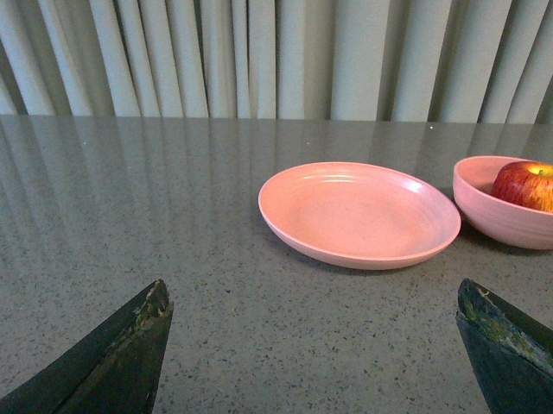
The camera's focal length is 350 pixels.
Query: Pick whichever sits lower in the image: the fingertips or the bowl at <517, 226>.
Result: The fingertips are lower in the image.
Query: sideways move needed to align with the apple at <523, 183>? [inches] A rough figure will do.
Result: For the apple at <523, 183>: 9 in right.
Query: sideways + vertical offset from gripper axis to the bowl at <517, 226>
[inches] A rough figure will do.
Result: The gripper should go 7 in right and 3 in down.
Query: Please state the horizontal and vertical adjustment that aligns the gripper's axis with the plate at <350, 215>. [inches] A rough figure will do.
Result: Shift 3 in right and 4 in down.
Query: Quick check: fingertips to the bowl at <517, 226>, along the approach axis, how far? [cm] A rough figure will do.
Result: Still 16 cm.
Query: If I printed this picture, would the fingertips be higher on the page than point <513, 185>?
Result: No.
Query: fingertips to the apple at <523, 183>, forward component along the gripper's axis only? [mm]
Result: 209 mm from the fingertips.
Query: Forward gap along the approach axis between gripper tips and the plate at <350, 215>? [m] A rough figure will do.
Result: 0.23 m.
